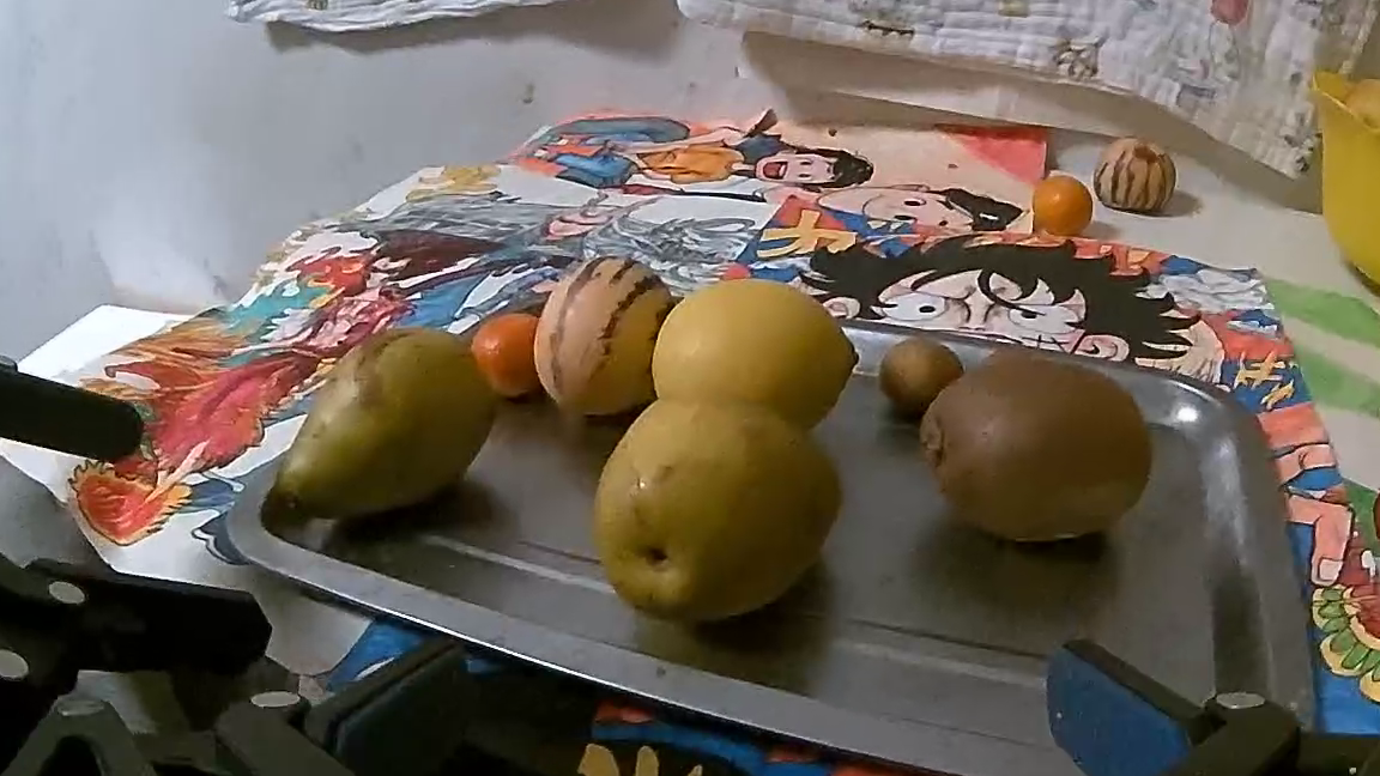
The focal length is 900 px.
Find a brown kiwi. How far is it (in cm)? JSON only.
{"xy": [1036, 447], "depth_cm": 22.3}
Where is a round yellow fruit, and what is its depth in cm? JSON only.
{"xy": [755, 351], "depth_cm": 26.8}
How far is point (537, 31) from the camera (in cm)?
66.0
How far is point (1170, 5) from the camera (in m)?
0.464
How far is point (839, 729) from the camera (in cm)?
17.8
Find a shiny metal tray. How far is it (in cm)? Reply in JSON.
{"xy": [1168, 638], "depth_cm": 20.9}
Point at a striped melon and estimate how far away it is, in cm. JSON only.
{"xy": [605, 333], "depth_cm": 29.0}
